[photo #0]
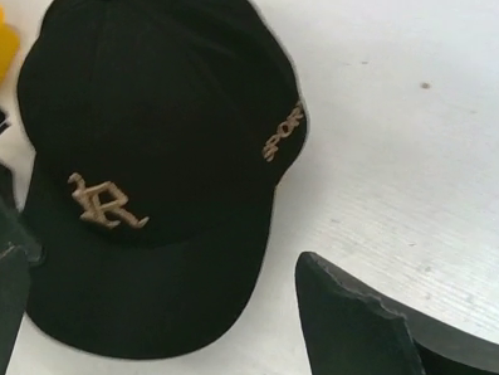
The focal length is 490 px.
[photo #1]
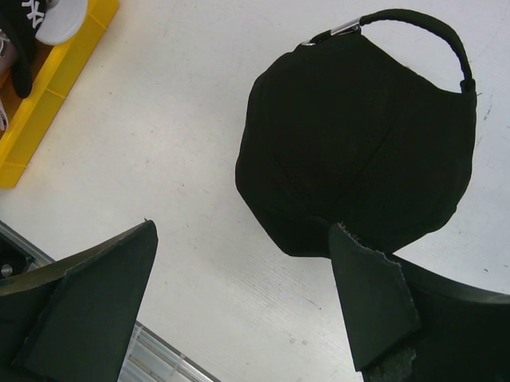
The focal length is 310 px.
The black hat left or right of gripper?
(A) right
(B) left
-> (A)
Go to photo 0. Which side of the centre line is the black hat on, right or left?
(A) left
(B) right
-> (A)
